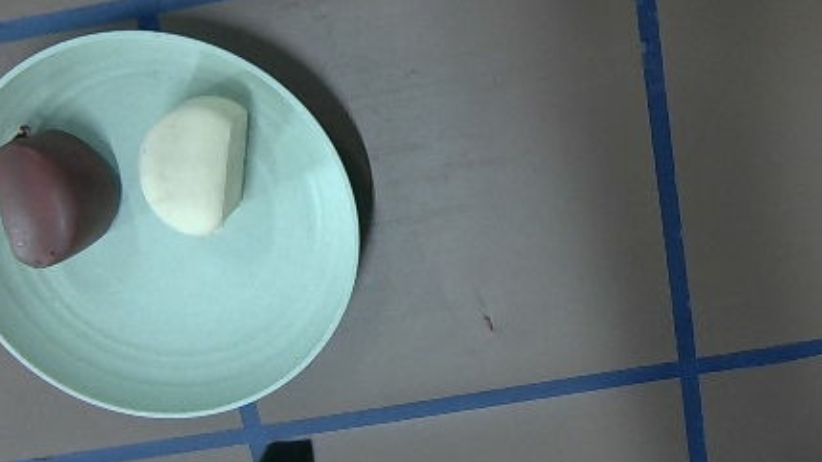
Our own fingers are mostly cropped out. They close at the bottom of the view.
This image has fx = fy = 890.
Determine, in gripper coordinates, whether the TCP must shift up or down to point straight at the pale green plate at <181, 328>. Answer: You'd move down.
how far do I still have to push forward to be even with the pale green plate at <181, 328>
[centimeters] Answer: 29.9cm from the fingertips.
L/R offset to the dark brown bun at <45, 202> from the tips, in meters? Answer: Close to 0.228m to the left.
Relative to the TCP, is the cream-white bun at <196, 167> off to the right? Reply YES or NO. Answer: NO
